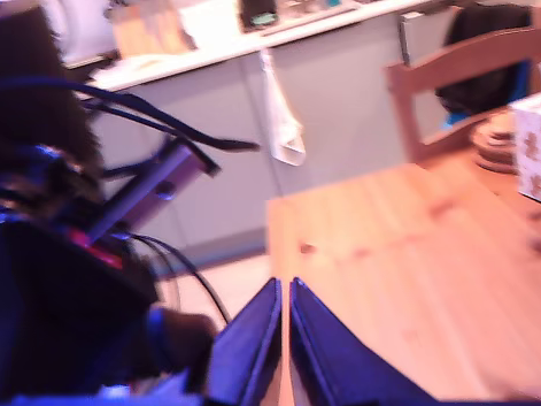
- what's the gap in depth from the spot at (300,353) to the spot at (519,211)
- The spot at (519,211) sits 1.8 ft further back.
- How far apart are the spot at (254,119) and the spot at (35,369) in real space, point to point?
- Approximately 6.5 ft.
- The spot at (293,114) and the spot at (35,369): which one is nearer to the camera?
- Looks like the spot at (35,369).
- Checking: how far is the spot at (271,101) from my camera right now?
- Depth: 6.6 ft.
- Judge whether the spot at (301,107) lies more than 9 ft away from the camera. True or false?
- False
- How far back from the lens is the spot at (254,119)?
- Looks like 6.9 ft.
